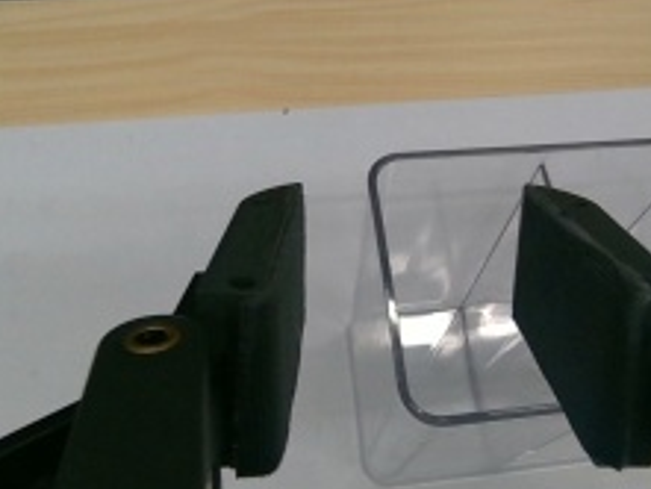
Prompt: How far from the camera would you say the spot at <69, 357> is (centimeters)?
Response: 23.0 cm

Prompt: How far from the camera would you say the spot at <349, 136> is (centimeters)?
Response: 27.2 cm

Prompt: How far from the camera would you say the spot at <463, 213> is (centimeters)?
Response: 17.0 cm

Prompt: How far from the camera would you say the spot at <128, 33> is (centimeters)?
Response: 32.3 cm

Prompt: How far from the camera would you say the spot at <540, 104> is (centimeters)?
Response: 28.2 cm

